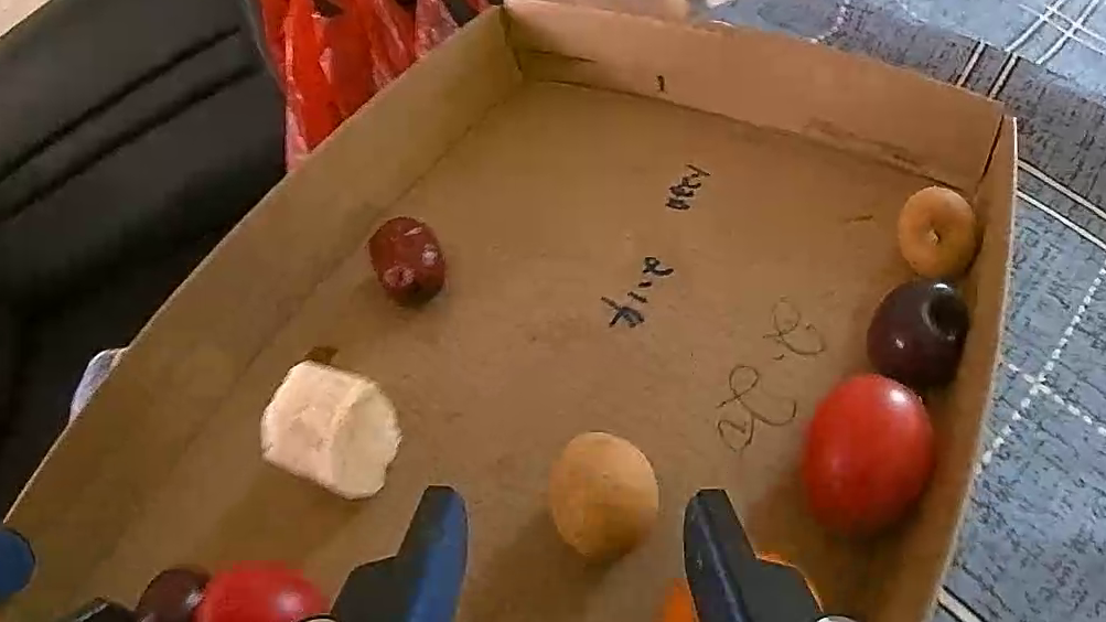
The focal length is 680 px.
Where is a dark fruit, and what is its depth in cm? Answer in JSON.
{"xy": [406, 256], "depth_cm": 20.2}
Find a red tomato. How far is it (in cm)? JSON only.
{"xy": [871, 446], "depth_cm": 13.3}
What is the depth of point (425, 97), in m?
0.243
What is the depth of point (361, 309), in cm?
21.3
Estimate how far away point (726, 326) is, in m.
0.187
